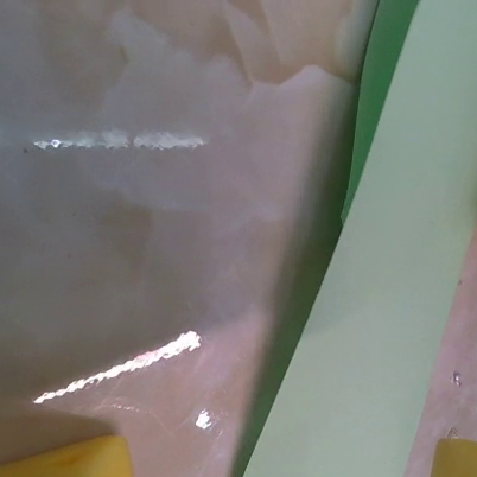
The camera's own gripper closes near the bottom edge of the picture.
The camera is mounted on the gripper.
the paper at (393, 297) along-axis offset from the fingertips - 70 millimetres
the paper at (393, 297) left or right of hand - right
